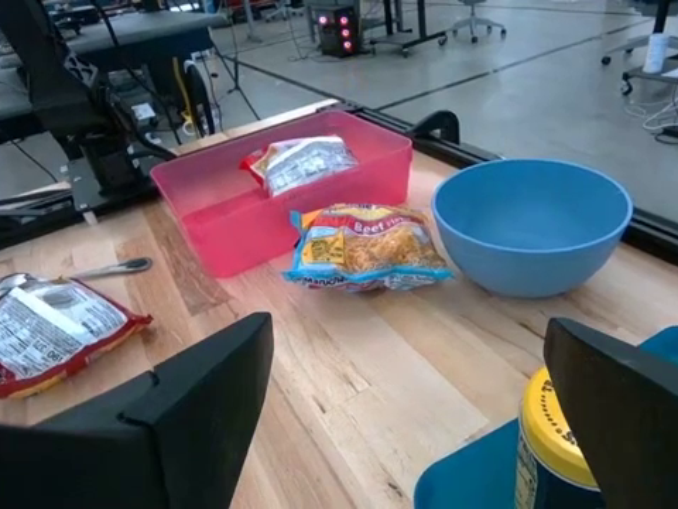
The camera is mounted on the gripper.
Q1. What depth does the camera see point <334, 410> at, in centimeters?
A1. 31.1 cm.

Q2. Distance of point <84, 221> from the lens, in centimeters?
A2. 61.7 cm.

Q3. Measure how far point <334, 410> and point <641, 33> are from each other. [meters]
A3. 5.219 m.

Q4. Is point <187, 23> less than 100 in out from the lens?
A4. Yes.

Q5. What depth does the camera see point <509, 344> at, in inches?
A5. 13.1 in.

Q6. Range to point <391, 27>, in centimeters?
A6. 511.4 cm.

